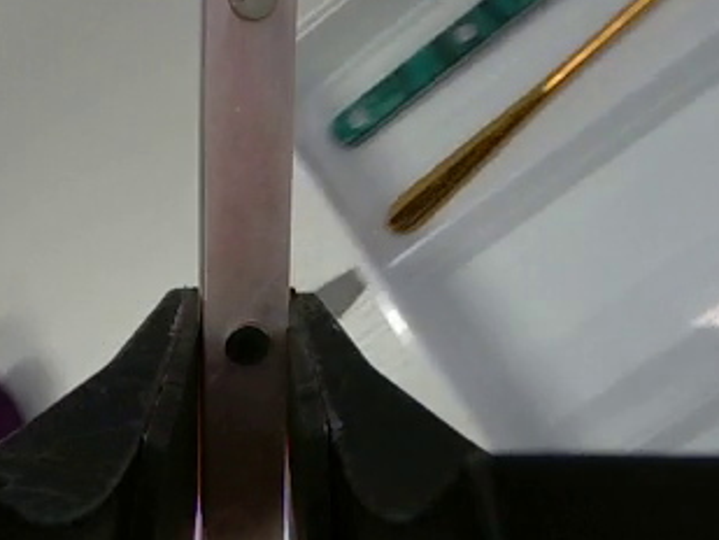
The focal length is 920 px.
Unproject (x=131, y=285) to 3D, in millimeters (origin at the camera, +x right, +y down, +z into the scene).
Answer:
(-88, 6, 348)

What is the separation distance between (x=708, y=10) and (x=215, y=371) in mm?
229

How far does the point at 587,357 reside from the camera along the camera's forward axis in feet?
0.96

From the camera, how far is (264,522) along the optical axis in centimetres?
12.4

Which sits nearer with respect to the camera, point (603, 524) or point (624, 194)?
point (603, 524)

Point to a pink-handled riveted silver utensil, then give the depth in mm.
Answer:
(250, 96), 113 mm

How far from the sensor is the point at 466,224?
1.000ft

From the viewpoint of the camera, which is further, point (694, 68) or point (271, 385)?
point (694, 68)

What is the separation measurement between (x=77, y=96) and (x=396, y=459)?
0.32 metres

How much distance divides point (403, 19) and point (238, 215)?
216mm

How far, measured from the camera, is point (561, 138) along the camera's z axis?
0.976ft

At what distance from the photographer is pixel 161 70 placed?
1.156ft

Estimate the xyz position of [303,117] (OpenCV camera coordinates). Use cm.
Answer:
(-2.0, -5.4, 32.3)

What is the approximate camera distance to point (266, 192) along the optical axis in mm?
116

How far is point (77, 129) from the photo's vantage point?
0.36 metres

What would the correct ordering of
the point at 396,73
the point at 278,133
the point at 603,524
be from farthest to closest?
the point at 396,73 → the point at 278,133 → the point at 603,524

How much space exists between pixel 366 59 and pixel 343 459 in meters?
0.25

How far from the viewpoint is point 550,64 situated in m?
0.30
